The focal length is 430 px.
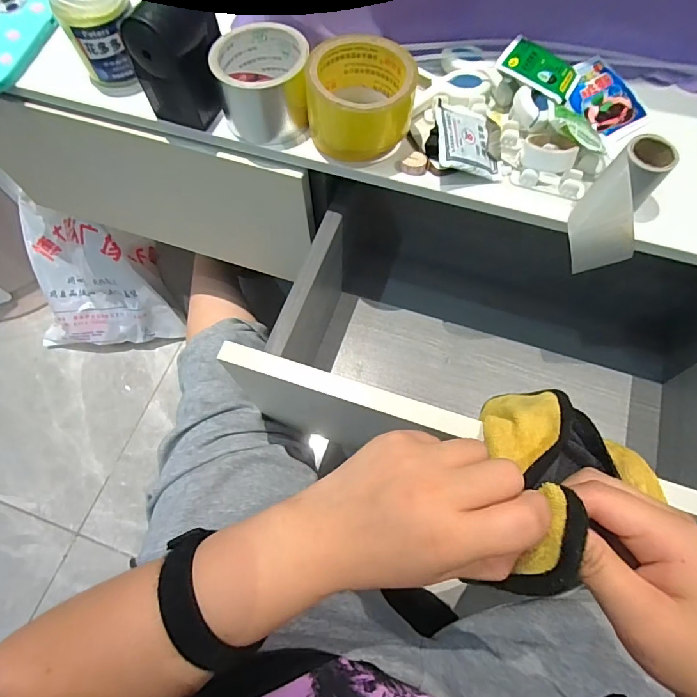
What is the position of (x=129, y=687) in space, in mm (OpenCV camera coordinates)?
(-108, 168, 212)

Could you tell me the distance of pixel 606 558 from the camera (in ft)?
0.649

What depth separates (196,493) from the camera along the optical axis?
0.432m

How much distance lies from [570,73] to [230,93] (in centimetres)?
33.0

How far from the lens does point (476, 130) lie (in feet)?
1.306

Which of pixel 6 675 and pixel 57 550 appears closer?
pixel 6 675

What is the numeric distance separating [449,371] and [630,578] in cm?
35.7

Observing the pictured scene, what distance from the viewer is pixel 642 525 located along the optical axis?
193 millimetres

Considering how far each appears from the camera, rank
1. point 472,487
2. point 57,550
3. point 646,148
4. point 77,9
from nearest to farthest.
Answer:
point 472,487 < point 646,148 < point 77,9 < point 57,550

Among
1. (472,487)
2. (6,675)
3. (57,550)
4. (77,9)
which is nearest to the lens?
(472,487)

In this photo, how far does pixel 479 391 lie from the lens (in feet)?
1.754

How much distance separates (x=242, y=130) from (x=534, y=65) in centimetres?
28.9

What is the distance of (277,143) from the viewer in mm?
429

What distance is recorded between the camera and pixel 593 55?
44.0 centimetres

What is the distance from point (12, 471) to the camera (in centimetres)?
75.5

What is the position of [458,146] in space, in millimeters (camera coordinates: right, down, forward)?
(99, -180, 383)

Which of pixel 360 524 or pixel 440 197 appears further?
pixel 440 197

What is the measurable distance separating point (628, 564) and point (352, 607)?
11.14 inches

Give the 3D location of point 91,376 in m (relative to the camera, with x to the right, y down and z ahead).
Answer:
(-0.492, 0.055, 0.822)

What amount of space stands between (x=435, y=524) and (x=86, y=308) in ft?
2.679

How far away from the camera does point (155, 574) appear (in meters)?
0.236

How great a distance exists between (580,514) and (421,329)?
382 millimetres
